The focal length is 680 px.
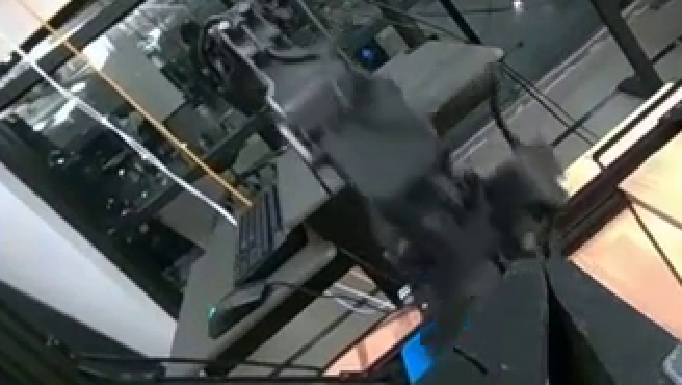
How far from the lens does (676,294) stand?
0.587m

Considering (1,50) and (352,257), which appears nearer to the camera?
(352,257)

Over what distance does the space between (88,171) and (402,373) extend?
3.671 meters

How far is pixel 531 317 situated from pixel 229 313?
1.149 metres

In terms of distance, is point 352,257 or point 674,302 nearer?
point 674,302

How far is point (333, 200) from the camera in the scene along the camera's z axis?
114.1 centimetres

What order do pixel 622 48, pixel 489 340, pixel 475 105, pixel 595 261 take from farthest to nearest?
1. pixel 622 48
2. pixel 475 105
3. pixel 595 261
4. pixel 489 340

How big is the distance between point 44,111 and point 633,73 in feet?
10.372

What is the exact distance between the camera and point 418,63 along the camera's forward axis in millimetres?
1452

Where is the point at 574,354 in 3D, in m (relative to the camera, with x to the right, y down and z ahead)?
(0.028, 0.020, 0.079)

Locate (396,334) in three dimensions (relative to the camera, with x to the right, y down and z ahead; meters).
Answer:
(0.076, 0.188, 0.909)

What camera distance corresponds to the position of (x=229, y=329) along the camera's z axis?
119.2 cm

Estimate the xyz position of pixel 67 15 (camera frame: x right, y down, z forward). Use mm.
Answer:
(-1436, -957, 3999)

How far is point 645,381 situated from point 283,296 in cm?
113.7

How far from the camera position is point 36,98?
4.070 metres

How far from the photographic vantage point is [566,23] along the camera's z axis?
3.851m

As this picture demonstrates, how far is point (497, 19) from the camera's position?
3.872 meters

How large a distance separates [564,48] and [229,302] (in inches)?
128.38

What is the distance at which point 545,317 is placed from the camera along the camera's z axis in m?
0.081

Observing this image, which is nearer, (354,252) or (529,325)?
(529,325)

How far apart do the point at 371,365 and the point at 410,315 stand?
10.7 cm

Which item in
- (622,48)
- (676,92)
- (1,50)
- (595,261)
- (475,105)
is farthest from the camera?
(1,50)

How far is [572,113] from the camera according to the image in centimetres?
329.3
